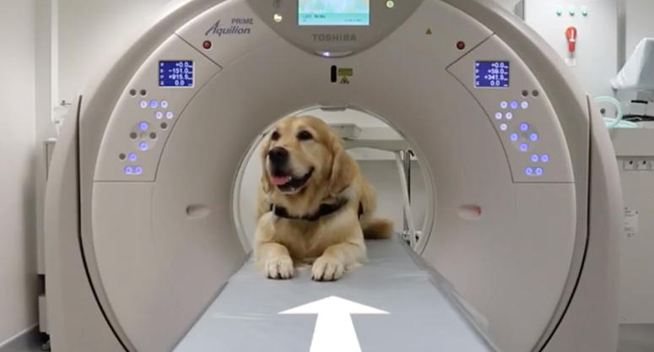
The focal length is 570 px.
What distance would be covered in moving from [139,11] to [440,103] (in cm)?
305

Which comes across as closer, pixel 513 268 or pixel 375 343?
pixel 375 343

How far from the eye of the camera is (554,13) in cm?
349

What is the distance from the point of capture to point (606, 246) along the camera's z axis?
1.12m

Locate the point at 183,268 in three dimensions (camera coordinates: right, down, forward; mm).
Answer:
(-297, 193, 1209)

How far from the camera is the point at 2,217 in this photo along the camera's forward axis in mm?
3054

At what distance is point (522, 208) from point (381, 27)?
479 mm

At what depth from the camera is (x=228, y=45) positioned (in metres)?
1.19

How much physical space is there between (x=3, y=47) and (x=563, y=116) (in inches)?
118

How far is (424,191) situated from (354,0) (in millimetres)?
2757

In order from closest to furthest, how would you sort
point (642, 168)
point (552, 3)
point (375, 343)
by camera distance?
point (375, 343) → point (642, 168) → point (552, 3)

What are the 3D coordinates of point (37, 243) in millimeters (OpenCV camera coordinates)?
(-1618, 377, 3295)

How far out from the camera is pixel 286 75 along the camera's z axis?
1.24m

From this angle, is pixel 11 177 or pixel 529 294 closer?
pixel 529 294

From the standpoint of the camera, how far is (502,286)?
1.17 m

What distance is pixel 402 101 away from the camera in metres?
1.26

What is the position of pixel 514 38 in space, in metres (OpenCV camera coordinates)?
(0.39, -0.29, 1.17)

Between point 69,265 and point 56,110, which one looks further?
point 56,110

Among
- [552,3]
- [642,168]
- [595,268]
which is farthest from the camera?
[552,3]

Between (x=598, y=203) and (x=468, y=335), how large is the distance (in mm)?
454

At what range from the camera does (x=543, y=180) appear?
1149 millimetres

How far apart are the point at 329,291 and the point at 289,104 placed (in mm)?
435

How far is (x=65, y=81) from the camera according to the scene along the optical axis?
3707mm
